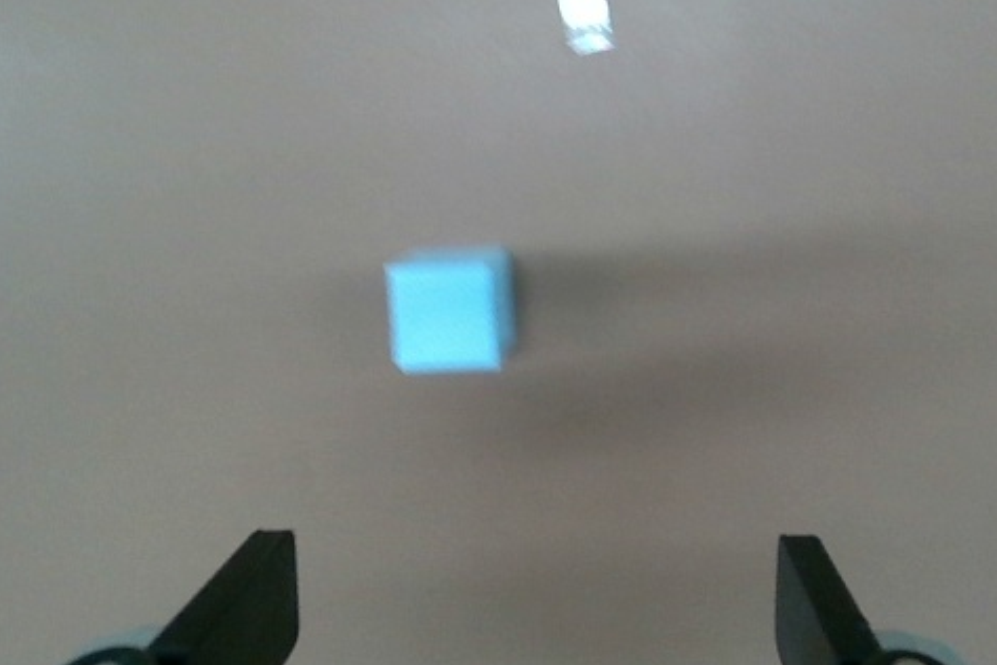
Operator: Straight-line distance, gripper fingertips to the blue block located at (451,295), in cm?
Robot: 31.9 centimetres
